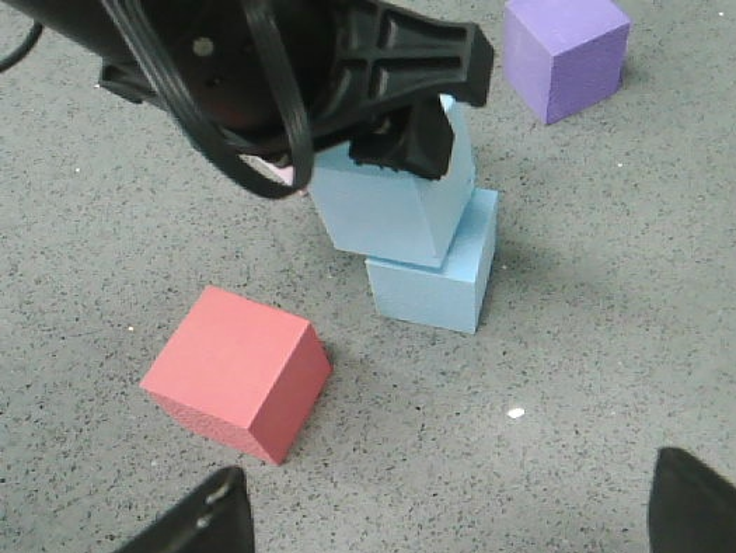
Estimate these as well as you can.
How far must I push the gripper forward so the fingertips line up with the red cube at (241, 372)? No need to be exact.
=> roughly 20 cm
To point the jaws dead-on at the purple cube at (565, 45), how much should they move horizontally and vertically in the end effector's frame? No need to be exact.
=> 7 cm right, 8 cm up
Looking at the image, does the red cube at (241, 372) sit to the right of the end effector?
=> nope
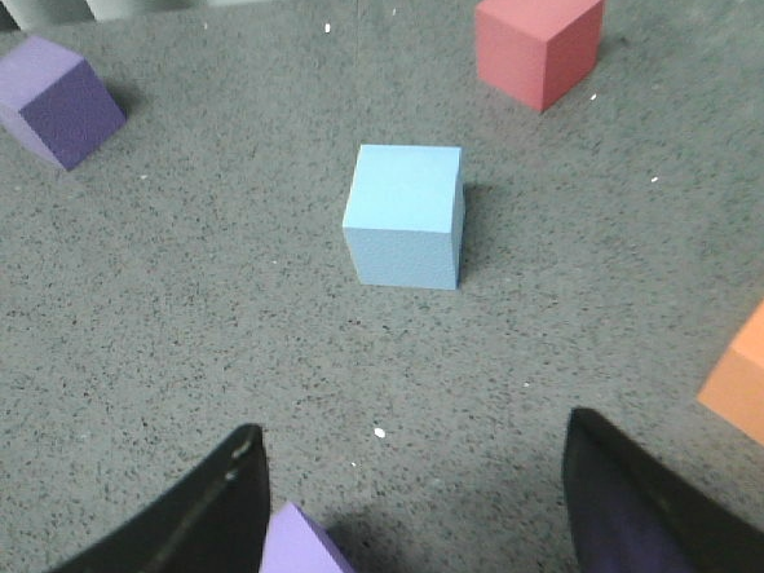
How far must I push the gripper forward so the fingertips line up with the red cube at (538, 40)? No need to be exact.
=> roughly 34 cm
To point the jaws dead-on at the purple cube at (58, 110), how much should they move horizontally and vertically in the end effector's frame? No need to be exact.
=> 25 cm left, 3 cm up
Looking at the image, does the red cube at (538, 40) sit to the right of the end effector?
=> yep
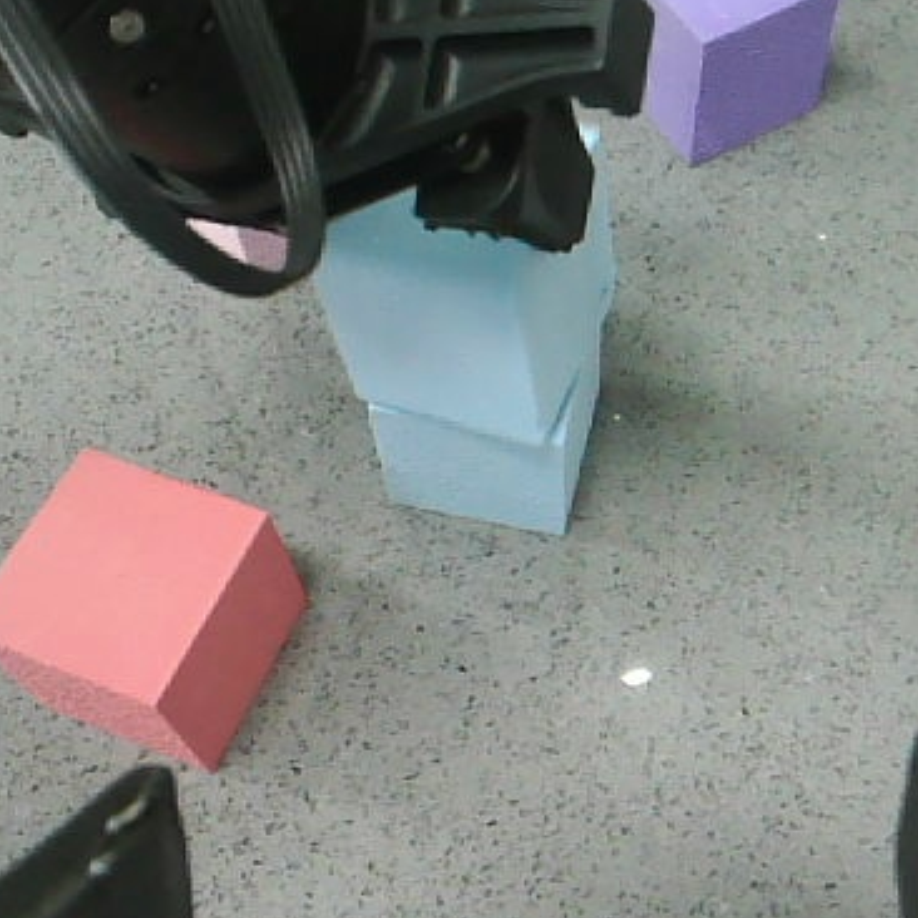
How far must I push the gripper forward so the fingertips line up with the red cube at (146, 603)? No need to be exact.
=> roughly 20 cm
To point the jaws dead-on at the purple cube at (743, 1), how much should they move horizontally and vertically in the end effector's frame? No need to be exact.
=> 7 cm right, 8 cm up
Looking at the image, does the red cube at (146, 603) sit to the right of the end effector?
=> nope
